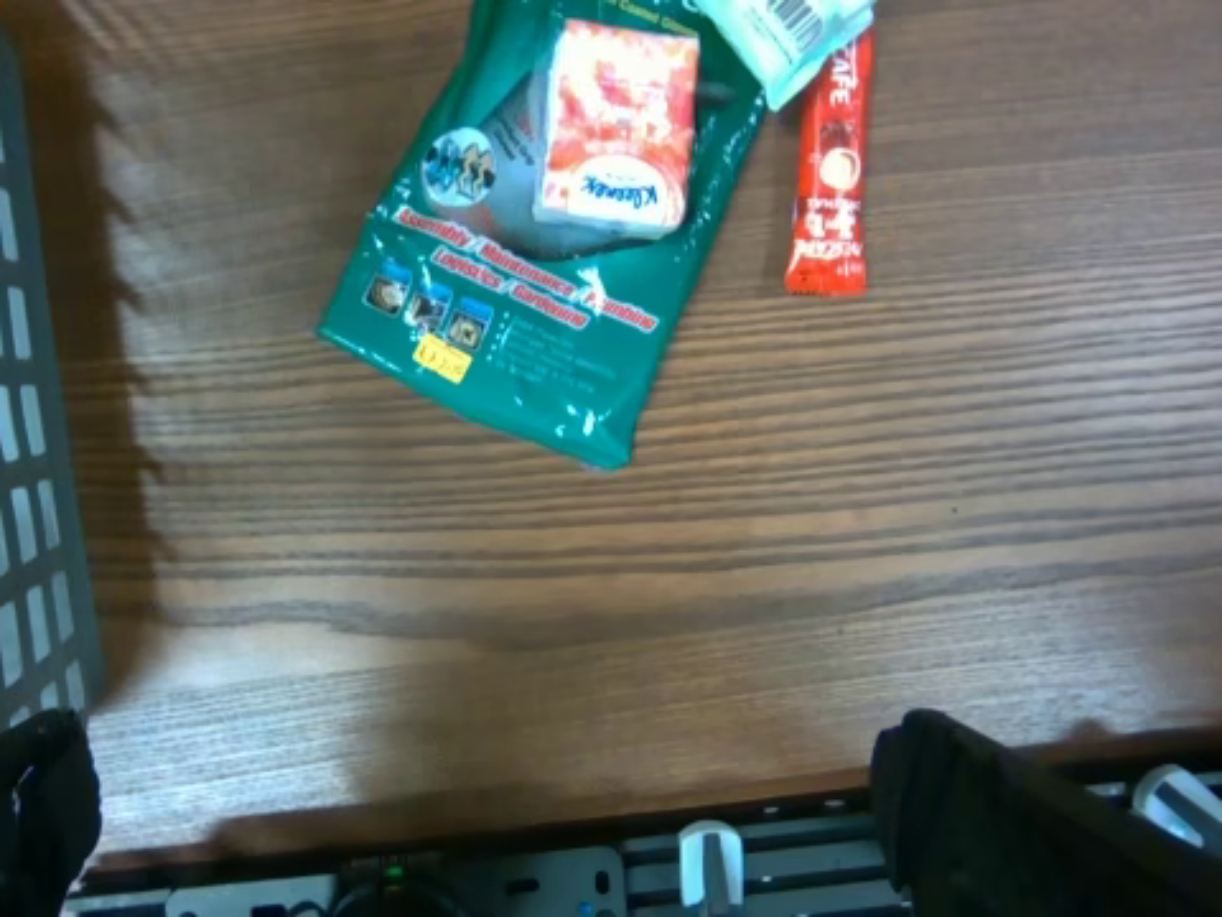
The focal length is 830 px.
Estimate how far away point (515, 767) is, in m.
0.378
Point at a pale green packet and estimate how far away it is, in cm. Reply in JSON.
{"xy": [780, 39], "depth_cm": 31.3}
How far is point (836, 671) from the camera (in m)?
0.373
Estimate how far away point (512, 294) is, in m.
0.332
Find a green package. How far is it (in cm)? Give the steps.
Pixel: (512, 309)
Endpoints: (411, 146), (703, 260)
Span in pixels = sqrt((703 - 411)^2 + (260 - 146)^2) = 313 px
Actual span ≈ 12.6 cm
Depth = focal length * actual span / span in pixels = 830 * 12.6 / 313 = 33.4 cm
